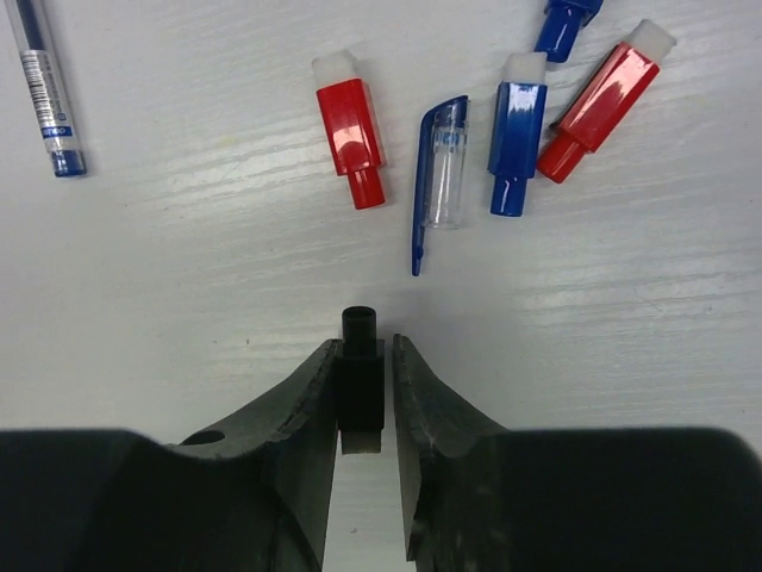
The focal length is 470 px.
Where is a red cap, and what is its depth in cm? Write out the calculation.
Position in the image: (562, 155)
Edge pixels: (546, 175), (574, 140)
Apparent size = √((574 − 546)² + (175 − 140)²) = 45 px
Real size ≈ 1.1 cm
Distance = focal length × real size / apparent size = 470 × 1.1 / 45 = 11.5 cm
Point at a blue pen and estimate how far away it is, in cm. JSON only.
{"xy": [30, 26], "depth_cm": 14.1}
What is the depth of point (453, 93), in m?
0.129
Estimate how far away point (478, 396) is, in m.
0.150
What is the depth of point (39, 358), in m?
0.177
